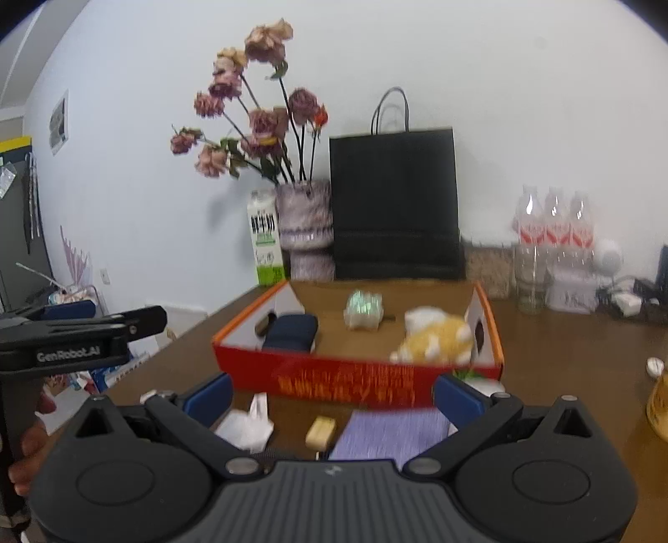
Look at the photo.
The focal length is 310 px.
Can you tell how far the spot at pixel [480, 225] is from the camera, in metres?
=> 0.61 m.
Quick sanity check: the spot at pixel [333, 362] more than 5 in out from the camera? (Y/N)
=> Y.
